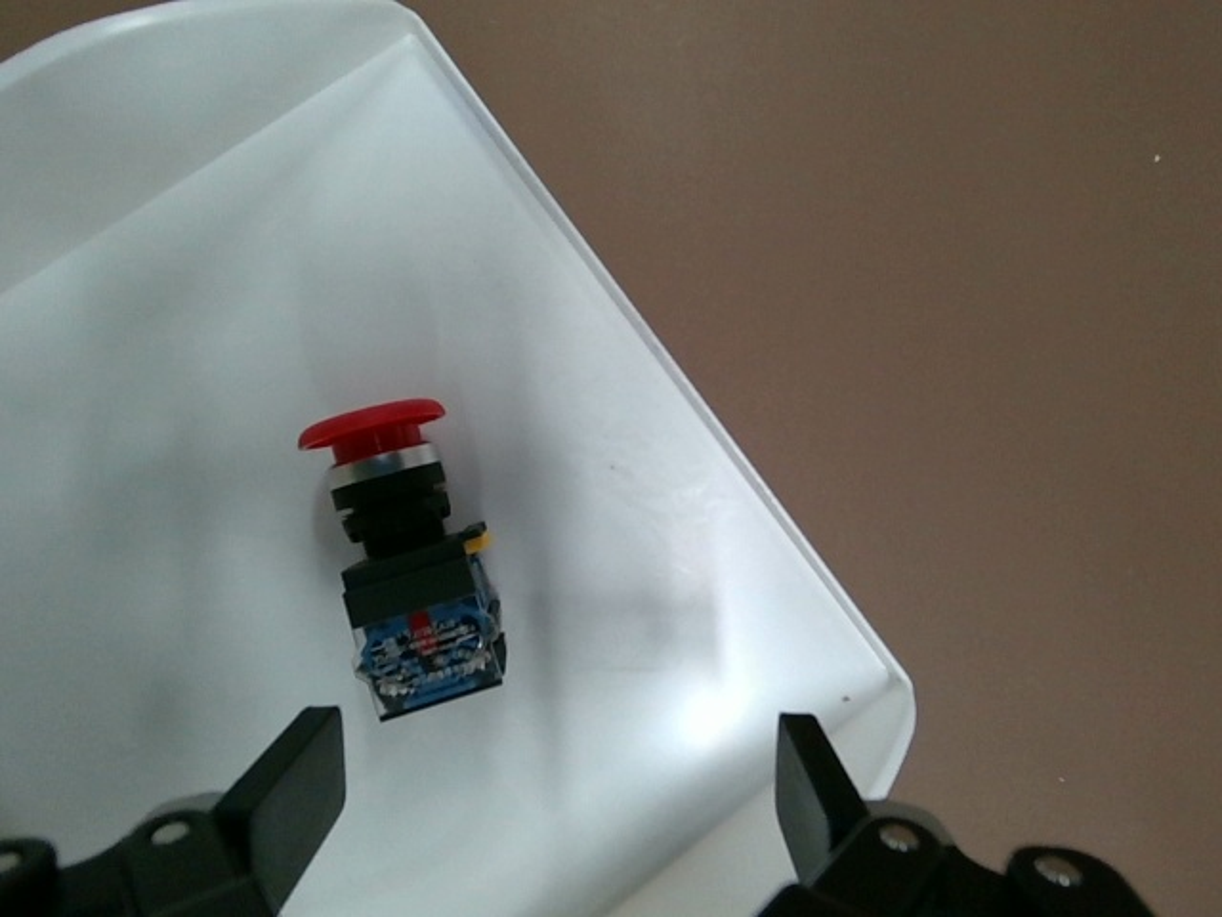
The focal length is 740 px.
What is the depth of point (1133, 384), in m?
0.38
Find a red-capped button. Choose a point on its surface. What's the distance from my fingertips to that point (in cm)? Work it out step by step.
Where the fingertips would meet: pixel (567, 730), depth ≈ 16.4 cm
Red-capped button: pixel (384, 428), depth ≈ 19.2 cm
Ahead = object depth − fingertip depth = 19.2 − 16.4 = 2.8 cm
Right of the fingertips ≈ -4.9 cm
Down from the fingertips ≈ -6.8 cm
Total distance = √(ahead² + right² + down²) = √(2.8² + (-4.9)² + (-6.8)²) = 8.8 cm
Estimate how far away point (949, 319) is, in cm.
37.2
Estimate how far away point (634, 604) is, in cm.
22.3
